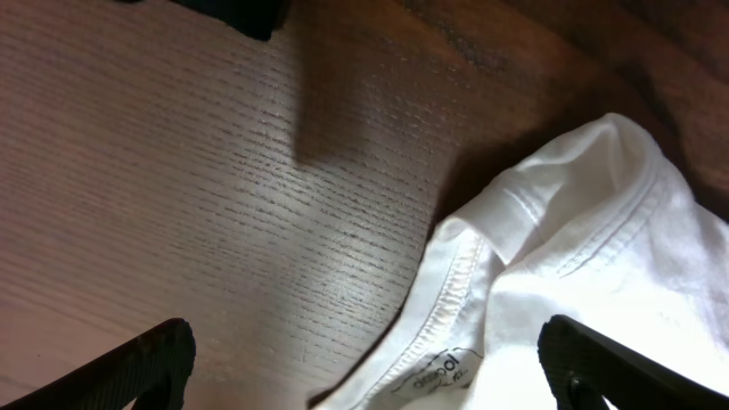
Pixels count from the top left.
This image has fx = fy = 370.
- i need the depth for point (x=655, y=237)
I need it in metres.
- Approximately 0.115 m.
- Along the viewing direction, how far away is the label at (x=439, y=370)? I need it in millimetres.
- Approximately 179 mm.
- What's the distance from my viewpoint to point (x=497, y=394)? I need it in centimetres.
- Approximately 15.1 cm.
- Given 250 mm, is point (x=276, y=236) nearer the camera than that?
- Yes.
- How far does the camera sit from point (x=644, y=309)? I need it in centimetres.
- Approximately 12.7 cm.
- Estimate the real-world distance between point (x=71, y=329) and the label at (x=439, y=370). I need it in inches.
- Approximately 7.5 in.
